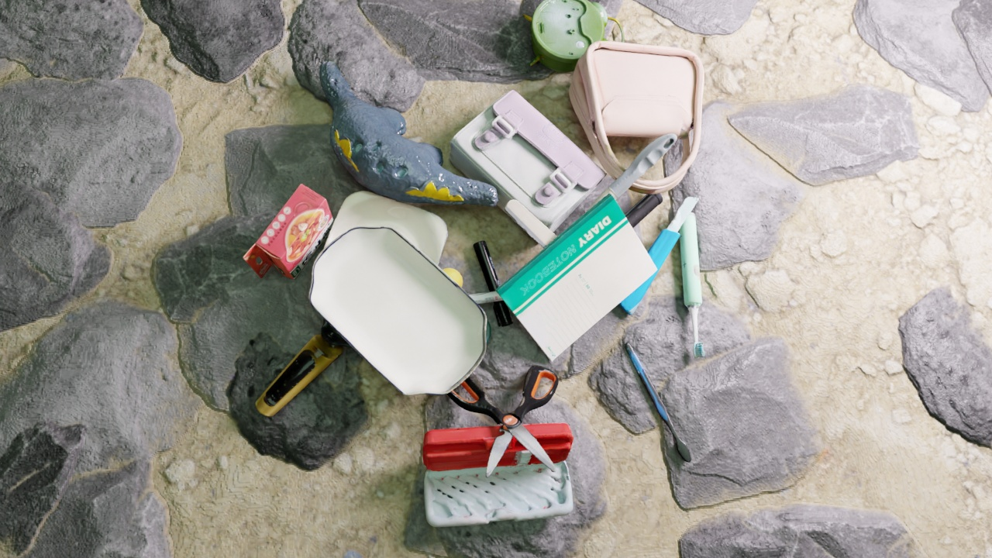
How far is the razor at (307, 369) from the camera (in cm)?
97.4
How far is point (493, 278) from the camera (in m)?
1.035
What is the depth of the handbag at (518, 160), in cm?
106.0
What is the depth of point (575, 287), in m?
0.999
